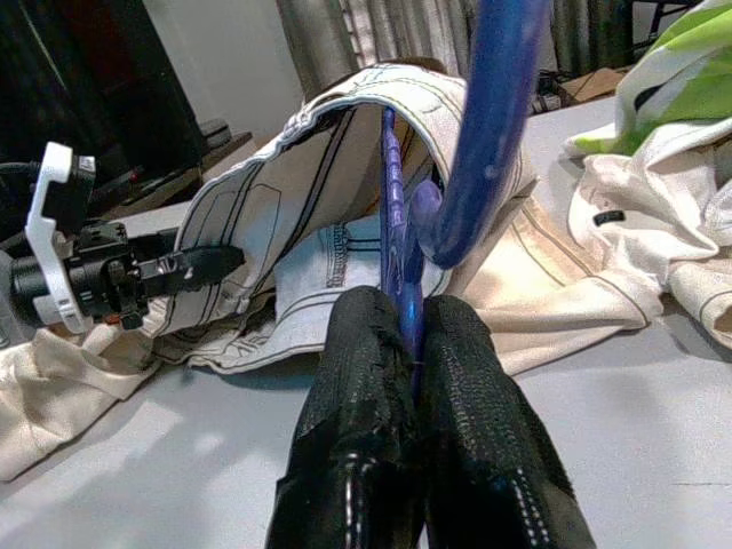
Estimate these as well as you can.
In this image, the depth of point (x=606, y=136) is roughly 428 mm.
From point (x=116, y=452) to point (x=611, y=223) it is 411 mm.
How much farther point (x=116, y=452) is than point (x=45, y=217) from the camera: 86 mm.
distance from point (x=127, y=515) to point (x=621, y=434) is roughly 277 mm
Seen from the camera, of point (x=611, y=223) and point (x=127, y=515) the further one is point (x=611, y=223).
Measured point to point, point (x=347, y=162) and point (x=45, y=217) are 162 mm apart.
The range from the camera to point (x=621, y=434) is 223 mm.
